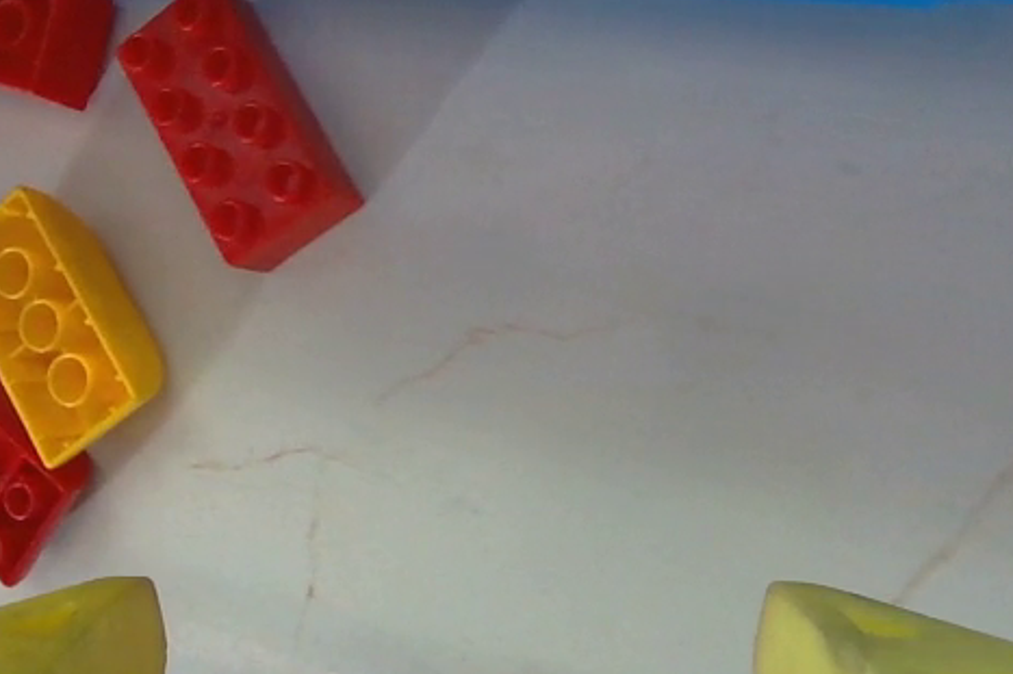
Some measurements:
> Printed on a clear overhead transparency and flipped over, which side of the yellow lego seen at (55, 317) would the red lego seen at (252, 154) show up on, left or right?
Left.
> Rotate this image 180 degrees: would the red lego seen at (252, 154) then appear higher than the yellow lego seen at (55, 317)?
No.
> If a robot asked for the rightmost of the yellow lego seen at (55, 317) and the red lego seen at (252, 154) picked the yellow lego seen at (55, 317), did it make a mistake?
Yes.
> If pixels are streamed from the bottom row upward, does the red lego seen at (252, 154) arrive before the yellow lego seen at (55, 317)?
No.
